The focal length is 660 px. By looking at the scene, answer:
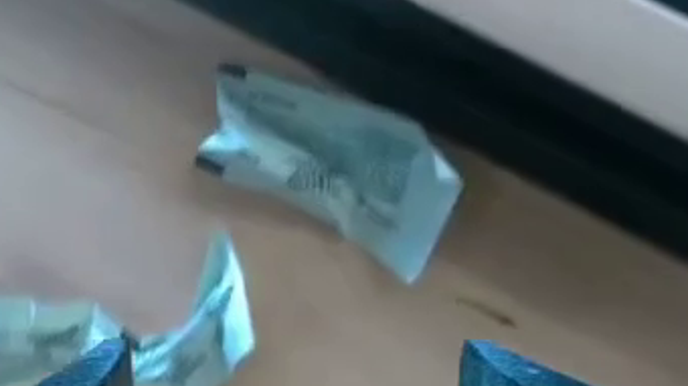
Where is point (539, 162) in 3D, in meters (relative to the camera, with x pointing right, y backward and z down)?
(0.040, -0.148, -0.006)

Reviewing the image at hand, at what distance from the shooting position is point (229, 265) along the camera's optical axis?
0.495 feet

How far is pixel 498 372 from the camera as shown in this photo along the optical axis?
0.10 meters

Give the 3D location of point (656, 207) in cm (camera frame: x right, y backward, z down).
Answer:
(6.2, -14.4, 0.3)

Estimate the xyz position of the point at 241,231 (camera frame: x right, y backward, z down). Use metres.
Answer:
(-0.025, -0.160, 0.009)

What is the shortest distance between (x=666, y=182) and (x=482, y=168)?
0.118 feet

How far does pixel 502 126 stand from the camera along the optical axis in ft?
0.47

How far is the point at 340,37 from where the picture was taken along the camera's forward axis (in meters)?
0.14

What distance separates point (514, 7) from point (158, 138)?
0.08 m

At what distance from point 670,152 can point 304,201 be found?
0.07m

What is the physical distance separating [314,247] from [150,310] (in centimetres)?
4.5

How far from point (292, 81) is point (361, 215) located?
1.34 inches

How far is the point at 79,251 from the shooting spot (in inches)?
6.37

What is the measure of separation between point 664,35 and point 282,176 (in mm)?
81

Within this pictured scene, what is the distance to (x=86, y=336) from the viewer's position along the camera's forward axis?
0.15 meters

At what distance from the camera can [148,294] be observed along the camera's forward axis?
0.16 m

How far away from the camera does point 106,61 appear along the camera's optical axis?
15.8 centimetres

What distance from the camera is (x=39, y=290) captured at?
16.3cm
